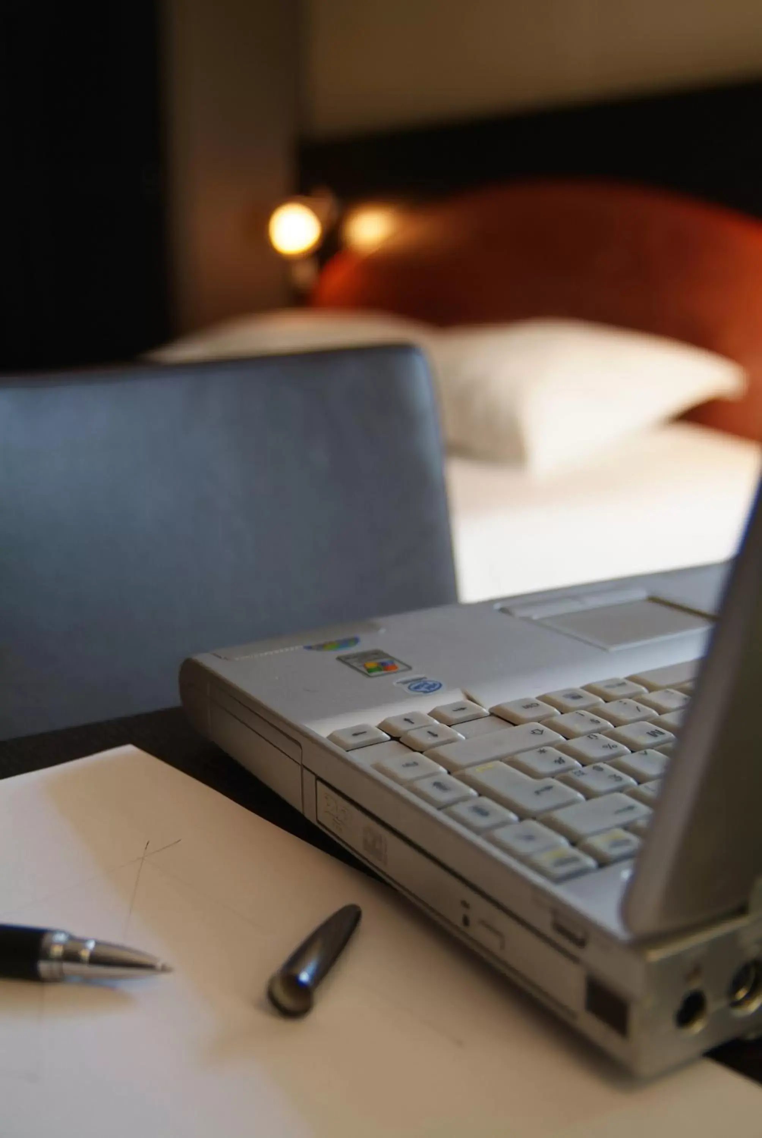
> What's the overall length of the laptop touchpad?
1. 10.8 cm
2. 6.2 cm
2
> Ranking the laptop touchpad and the white keyboard key seen at x=492, y=747 by distance from the camera, which comes out farther?
1. the laptop touchpad
2. the white keyboard key
1
